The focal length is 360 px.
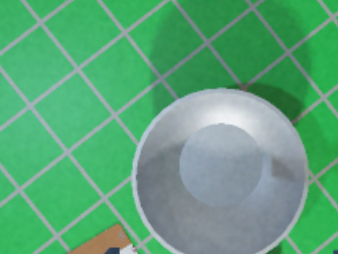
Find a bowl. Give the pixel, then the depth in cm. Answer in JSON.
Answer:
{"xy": [220, 177], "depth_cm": 28.0}

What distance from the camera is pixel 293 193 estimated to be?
0.824 ft

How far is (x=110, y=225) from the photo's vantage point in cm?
30.2

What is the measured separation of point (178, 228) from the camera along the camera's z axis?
10.70 inches

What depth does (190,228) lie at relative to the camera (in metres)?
0.275
